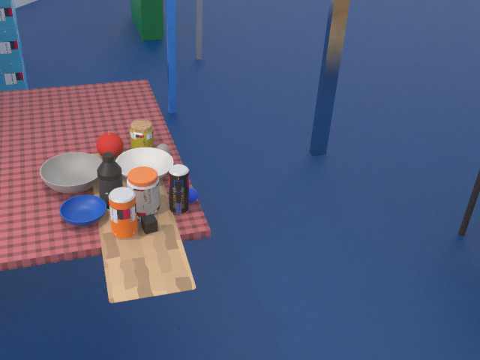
The z-distance from the camera to the block located at column 149, row 223 is one hundred fifty-two centimetres.
The depth of the can located at column 123, row 212 is one hundred forty-seven centimetres.
Of the jar located at column 145, row 190 and the spot at pixel column 269, row 283, the one in front from the camera's view is the jar located at column 145, row 190.
